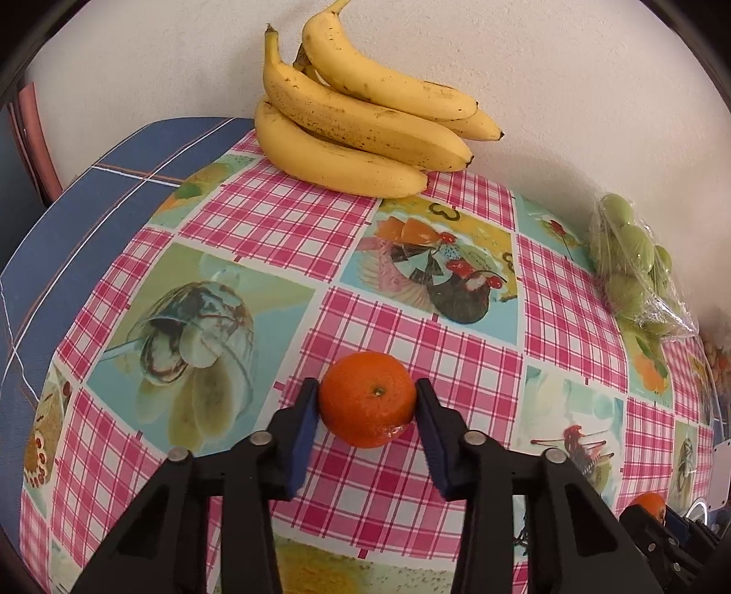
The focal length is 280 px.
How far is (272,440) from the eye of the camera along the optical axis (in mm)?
75

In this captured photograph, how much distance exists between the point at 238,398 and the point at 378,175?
0.170m

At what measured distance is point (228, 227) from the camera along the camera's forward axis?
17.2 centimetres

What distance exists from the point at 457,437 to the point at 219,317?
13.0cm

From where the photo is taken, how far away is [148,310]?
0.134 m

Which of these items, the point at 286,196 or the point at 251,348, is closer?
the point at 251,348

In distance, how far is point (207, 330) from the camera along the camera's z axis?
0.135 m

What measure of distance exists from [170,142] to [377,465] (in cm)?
40.4

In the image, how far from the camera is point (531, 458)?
69 mm

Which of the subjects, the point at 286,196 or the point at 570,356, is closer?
the point at 570,356

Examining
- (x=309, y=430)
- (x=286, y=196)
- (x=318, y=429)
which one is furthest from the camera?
(x=286, y=196)

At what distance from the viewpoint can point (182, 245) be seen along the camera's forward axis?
6.29 inches

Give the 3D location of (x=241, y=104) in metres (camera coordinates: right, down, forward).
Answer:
(-0.161, -0.275, 0.267)

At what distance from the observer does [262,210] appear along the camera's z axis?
18.5 centimetres

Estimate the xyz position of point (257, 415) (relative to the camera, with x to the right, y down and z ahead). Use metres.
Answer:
(-0.050, 0.047, 0.119)

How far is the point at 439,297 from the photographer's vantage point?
0.536ft

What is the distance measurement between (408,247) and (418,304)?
4.5 cm

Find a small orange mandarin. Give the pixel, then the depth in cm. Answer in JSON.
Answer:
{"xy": [368, 405], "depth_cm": 9.8}
